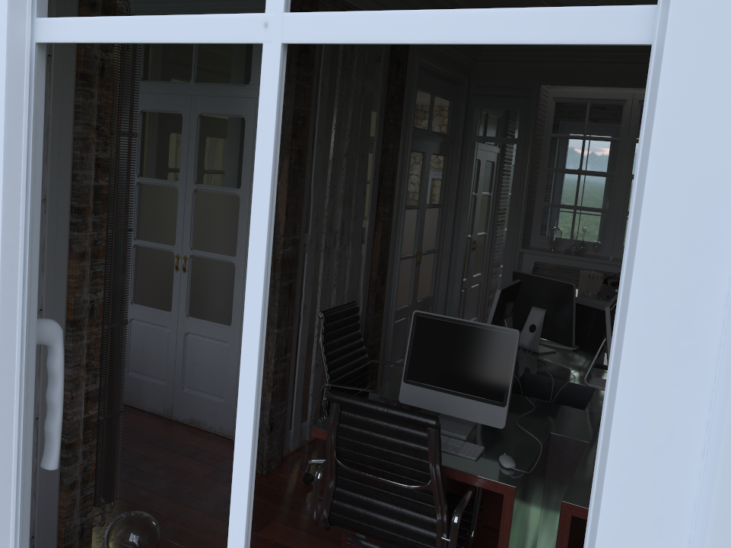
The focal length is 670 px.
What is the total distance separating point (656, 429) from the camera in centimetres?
39

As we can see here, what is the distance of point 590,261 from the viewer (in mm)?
5984

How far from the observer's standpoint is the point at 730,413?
1.18ft

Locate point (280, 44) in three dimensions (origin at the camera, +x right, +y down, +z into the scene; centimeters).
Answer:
(-6, -17, 50)

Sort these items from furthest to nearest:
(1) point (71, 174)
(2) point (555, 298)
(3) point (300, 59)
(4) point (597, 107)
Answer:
(4) point (597, 107)
(2) point (555, 298)
(3) point (300, 59)
(1) point (71, 174)

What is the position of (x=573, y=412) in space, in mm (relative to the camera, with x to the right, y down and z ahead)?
(1020, 675, 3340)

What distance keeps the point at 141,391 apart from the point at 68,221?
2.41m

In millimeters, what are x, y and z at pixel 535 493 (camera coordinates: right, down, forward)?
(716, 926, 2898)

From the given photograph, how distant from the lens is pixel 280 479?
3.95 meters

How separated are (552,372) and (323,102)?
6.84 feet

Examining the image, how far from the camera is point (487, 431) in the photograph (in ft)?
9.83

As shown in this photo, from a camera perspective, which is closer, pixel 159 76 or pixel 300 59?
pixel 300 59

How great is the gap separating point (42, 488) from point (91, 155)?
1.32m

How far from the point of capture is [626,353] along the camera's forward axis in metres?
0.39

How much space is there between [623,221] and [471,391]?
3.71m

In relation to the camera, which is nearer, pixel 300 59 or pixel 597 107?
pixel 300 59

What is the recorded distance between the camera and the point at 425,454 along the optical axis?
237 cm

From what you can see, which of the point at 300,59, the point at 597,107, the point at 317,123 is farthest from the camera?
the point at 597,107

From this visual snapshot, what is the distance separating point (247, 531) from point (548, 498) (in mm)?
2797

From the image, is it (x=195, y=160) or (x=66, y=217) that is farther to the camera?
(x=195, y=160)

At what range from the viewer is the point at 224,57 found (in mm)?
4140

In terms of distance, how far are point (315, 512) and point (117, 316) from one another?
1137 millimetres

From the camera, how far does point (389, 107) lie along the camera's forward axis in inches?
187
